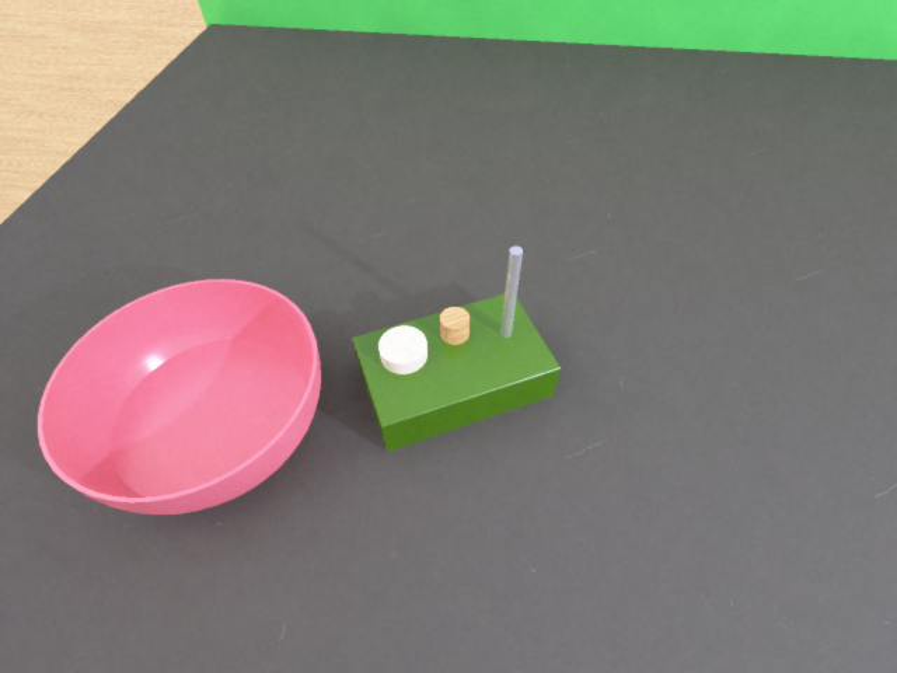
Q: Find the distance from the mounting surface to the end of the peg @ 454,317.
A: 0.014 m
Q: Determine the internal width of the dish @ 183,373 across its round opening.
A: 0.133 m
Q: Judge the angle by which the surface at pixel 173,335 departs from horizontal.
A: 63°
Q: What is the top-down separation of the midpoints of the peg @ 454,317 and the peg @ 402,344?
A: 0.033 m
